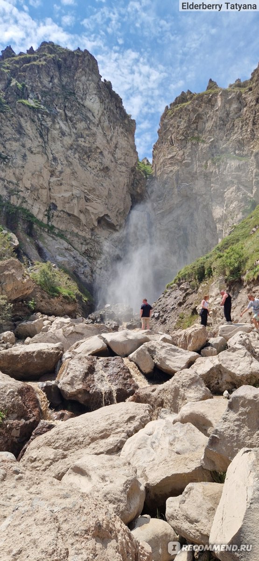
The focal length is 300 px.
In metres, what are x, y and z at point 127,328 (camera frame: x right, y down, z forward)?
(-0.16, 3.26, 20.59)

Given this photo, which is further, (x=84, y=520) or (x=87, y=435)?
(x=87, y=435)

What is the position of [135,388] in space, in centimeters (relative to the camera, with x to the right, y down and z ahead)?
(15, 272, 764)

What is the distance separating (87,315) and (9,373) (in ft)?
71.1

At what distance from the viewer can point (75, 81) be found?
44.4 m

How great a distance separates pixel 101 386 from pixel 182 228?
3662 centimetres

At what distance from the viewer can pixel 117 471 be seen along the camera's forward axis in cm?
327

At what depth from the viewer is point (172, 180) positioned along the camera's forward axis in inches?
1687

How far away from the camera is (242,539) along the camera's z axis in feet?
6.34

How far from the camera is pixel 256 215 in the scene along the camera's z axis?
77.1 feet

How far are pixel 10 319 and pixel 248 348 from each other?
1352 cm

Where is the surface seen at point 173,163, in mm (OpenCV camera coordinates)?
(6354, -16754, 43250)

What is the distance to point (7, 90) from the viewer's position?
130 feet

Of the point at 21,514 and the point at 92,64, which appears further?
the point at 92,64

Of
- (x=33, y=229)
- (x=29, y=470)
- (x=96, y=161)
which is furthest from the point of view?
(x=96, y=161)

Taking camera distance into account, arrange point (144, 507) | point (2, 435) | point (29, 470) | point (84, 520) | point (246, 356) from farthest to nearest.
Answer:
point (246, 356) > point (2, 435) > point (29, 470) > point (144, 507) > point (84, 520)

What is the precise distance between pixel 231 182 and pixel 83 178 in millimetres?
18704

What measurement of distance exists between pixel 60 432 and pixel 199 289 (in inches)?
600

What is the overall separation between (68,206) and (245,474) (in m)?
37.8

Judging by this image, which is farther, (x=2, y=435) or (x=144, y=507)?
(x=2, y=435)

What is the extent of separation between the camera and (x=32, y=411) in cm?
606

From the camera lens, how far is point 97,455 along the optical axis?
4.20 meters

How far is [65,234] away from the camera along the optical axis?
37.0 meters
